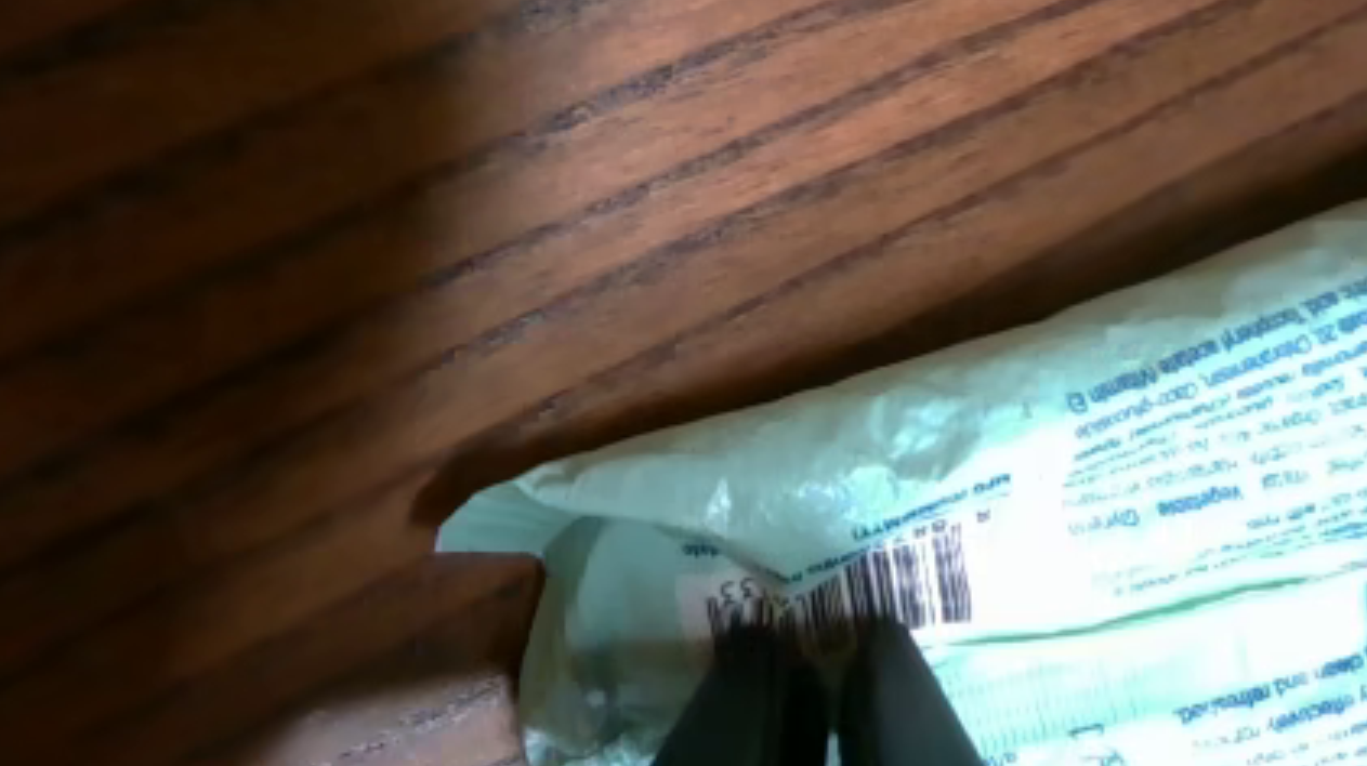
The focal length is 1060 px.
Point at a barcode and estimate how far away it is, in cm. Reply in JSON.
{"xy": [904, 582], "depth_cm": 8.9}
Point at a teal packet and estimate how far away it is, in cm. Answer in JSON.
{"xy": [1173, 472], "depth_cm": 9.1}
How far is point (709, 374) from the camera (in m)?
0.093
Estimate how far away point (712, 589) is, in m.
0.087
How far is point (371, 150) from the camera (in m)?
0.076
